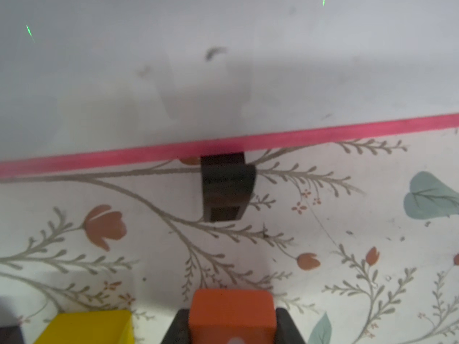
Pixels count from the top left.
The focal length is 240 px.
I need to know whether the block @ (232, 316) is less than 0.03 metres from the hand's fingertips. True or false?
True
